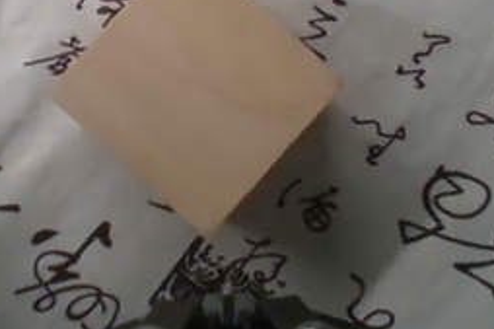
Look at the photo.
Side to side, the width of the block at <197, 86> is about 6 centimetres.
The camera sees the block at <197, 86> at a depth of 25 centimetres.
